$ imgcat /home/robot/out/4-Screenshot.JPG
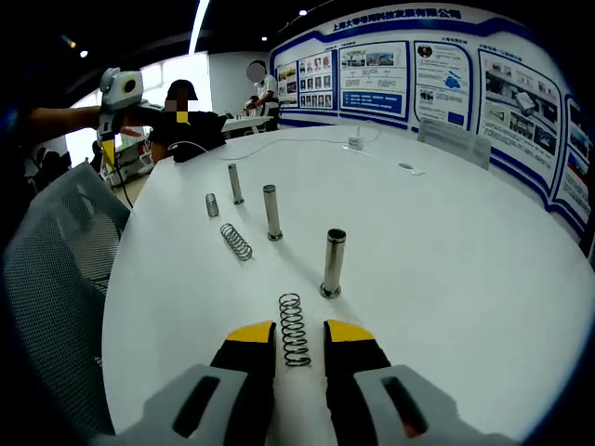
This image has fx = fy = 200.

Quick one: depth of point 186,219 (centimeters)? 24.3
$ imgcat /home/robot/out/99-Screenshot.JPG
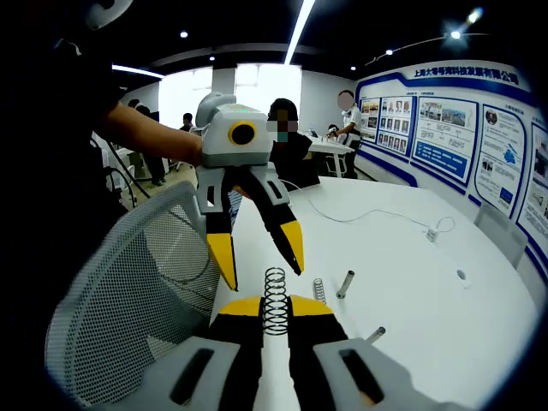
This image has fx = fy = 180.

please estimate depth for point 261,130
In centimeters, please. 16.6
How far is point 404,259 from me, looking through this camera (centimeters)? 34.7
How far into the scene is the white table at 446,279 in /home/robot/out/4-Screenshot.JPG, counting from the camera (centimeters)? 14.7
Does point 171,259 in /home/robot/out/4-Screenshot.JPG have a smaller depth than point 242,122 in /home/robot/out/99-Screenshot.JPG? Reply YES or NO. NO.
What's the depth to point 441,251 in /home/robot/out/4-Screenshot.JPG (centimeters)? 17.9
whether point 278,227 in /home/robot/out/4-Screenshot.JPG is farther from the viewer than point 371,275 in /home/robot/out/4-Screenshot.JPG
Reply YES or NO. YES.
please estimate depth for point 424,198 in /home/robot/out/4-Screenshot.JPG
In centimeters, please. 28.1
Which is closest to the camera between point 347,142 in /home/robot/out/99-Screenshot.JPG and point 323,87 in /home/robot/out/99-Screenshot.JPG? point 347,142 in /home/robot/out/99-Screenshot.JPG
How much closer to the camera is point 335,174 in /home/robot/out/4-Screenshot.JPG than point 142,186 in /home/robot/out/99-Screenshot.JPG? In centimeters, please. 235.1
